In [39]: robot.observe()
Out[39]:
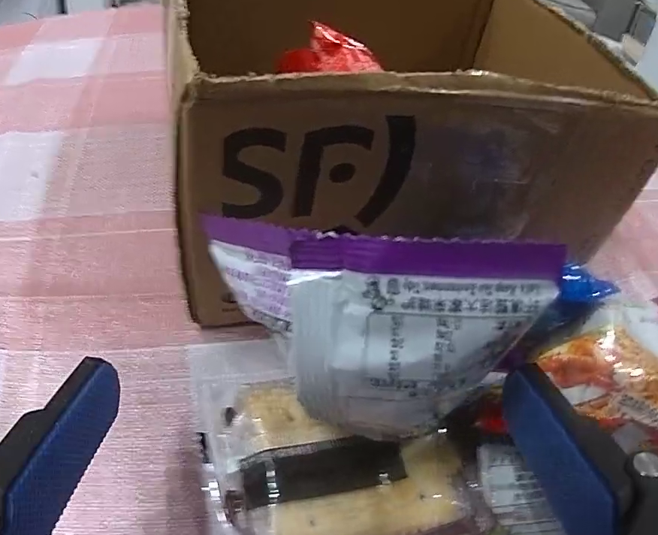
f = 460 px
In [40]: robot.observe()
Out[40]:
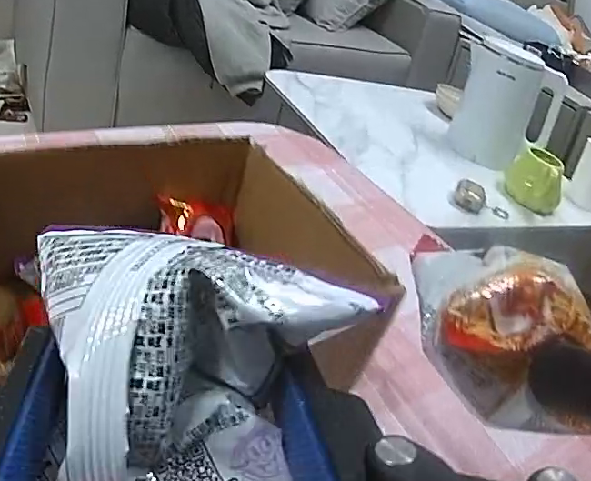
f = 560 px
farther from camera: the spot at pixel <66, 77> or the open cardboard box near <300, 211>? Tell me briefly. The spot at pixel <66, 77> is further away.
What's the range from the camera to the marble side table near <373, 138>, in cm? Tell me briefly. Roughly 116.3 cm from the viewpoint.
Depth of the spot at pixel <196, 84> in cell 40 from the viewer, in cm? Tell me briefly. Estimated at 160.9 cm.
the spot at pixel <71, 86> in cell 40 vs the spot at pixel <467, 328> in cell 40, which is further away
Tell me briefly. The spot at pixel <71, 86> in cell 40 is deeper.
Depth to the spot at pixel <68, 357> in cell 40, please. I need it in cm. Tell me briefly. 9.3 cm or so.
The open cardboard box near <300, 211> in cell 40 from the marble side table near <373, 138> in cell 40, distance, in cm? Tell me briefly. The distance is about 79.1 cm.
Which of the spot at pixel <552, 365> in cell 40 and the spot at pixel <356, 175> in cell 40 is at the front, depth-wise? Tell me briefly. The spot at pixel <552, 365> in cell 40 is in front.
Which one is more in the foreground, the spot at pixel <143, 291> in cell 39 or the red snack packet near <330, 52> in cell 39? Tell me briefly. The red snack packet near <330, 52> in cell 39 is nearer.
